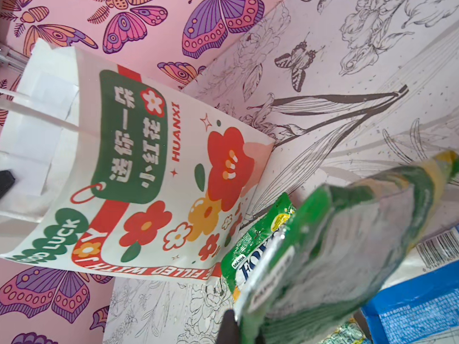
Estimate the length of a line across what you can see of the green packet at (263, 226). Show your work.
Real size ≈ 13.2 cm
Endpoints: (227, 283), (285, 193)
Size in the image = √((285 − 227)² + (283 − 193)²) = 107 px
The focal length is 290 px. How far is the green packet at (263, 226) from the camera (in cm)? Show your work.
Depth = focal length × real size / size in the image = 290 × 13.2 / 107 = 35.8 cm
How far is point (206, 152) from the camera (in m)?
0.283
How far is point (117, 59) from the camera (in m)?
0.709
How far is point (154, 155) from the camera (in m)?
0.224
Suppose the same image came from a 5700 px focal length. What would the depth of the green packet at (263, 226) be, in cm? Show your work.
Depth = focal length × real size / size in the image = 5700 × 13.2 / 107 = 703.2 cm
